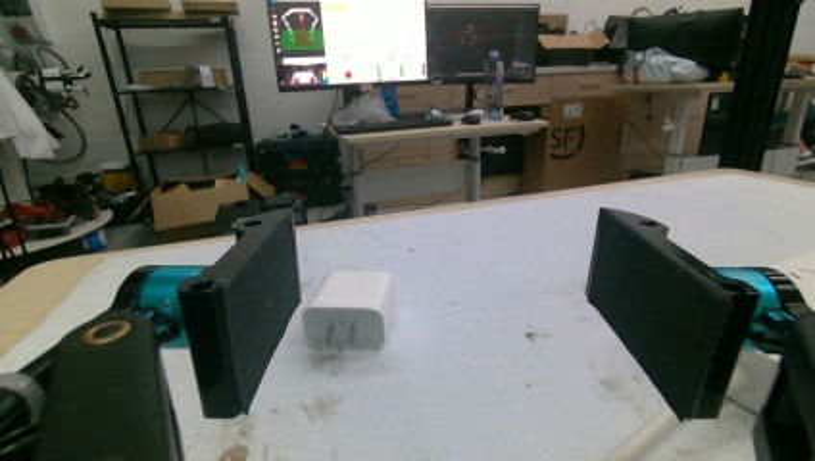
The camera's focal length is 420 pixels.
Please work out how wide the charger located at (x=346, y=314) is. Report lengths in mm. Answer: about 48 mm
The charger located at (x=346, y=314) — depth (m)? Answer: about 0.234 m
